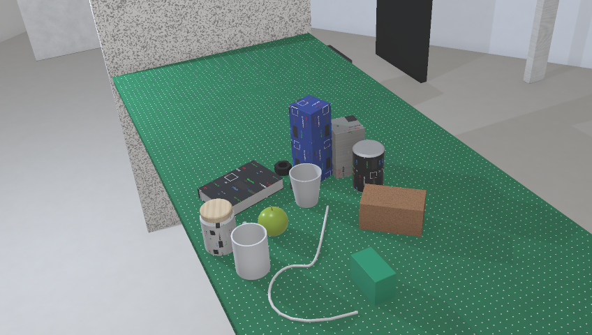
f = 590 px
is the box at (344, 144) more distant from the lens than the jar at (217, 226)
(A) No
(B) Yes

B

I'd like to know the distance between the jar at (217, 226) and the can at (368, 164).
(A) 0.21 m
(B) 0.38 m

B

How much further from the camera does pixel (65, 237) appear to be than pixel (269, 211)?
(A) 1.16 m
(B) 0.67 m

A

